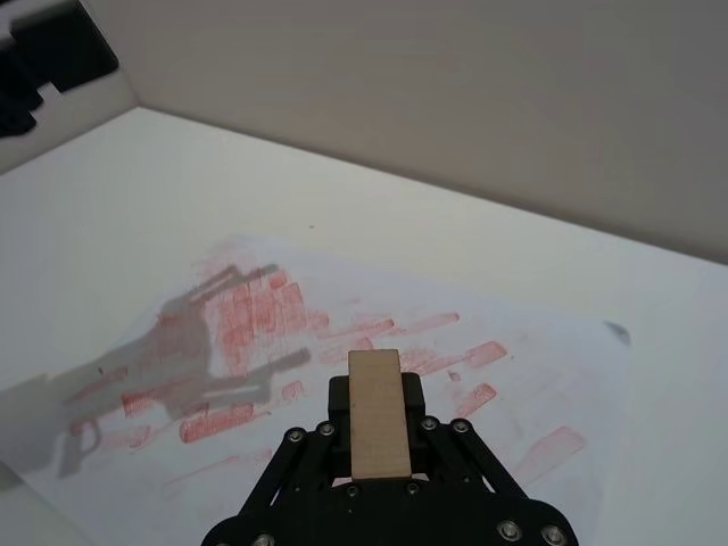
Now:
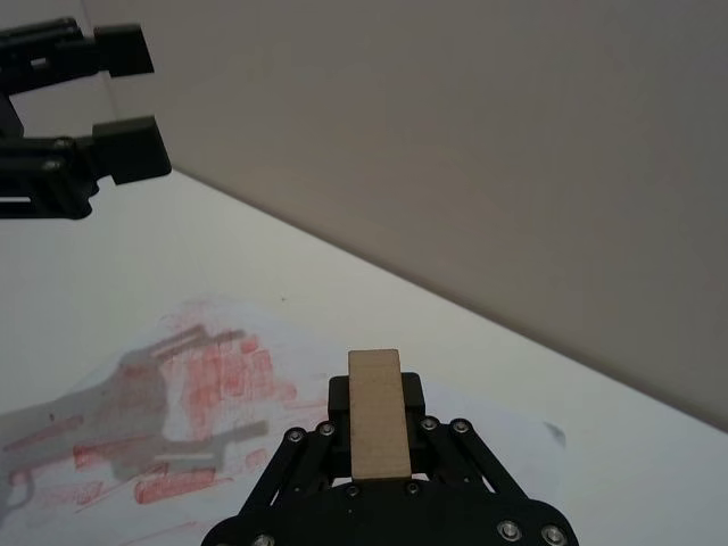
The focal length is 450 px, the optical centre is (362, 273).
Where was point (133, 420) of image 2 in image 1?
[173, 366]
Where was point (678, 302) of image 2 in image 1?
out of view
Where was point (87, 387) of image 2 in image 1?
[128, 340]
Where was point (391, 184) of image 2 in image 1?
[406, 84]
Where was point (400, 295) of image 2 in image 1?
[433, 207]
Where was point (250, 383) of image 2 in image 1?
[282, 318]
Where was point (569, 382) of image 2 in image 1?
[632, 275]
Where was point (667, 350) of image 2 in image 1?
out of view
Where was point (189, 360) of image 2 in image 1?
[220, 302]
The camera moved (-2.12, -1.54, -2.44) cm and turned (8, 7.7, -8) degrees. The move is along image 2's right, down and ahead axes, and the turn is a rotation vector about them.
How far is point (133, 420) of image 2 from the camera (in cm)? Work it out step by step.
Match in image 1: (173, 366)
Lens distortion: small
Without the rotation = (173, 366) rotated by (-8, -7.7, 8) degrees = (71, 408)
Shift in x = 71 − 133 = -62 px
Pixels from centre = 71 − 362 = -291 px
Depth = (focal length × move right − pixels from centre × move ahead) ÷ shift = (450 × (-2.12) − (-291) × (-2.44)) ÷ (-62) = (-954 − 710.04) ÷ (-62) = -1664.04 ÷ (-62) = 26.8 cm
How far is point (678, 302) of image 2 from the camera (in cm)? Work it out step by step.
Match in image 1: out of view, so can't triangulate
Depth by eye ≈ 26.4 cm
